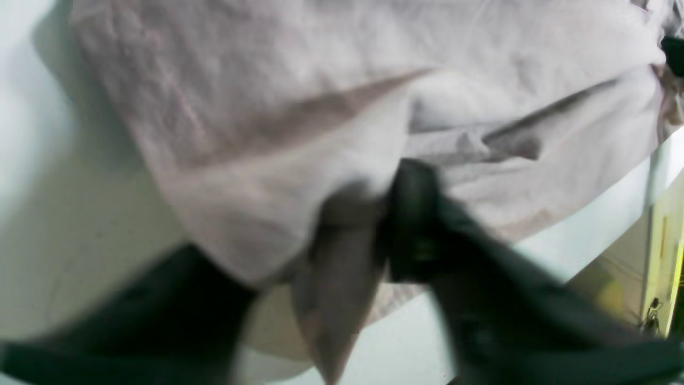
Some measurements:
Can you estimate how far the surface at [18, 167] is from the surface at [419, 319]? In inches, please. 7 inches
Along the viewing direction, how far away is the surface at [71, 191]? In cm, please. 9 centimeters
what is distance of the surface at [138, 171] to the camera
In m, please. 0.09 meters
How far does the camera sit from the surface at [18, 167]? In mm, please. 82 millimeters
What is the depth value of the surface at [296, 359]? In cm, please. 13 centimeters
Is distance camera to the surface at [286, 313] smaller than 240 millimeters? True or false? True
